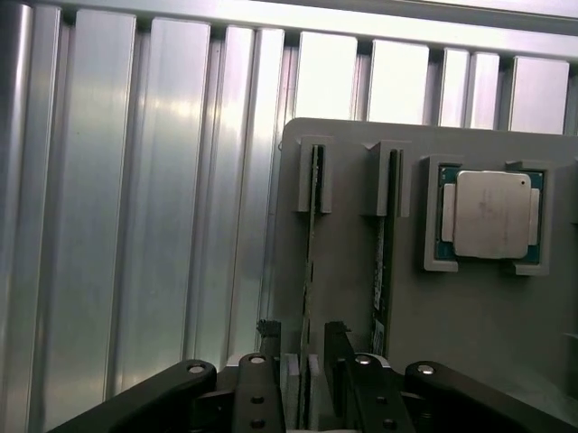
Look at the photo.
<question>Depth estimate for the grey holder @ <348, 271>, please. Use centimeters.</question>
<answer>18.5 cm</answer>
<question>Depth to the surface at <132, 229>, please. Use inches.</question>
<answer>7.5 in</answer>
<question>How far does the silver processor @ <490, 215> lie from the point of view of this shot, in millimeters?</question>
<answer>174 mm</answer>
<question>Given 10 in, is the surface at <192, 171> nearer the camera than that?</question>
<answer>yes</answer>
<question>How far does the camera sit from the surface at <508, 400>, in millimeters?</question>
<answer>82 mm</answer>
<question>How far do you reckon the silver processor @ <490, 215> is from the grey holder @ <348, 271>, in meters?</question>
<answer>0.075 m</answer>
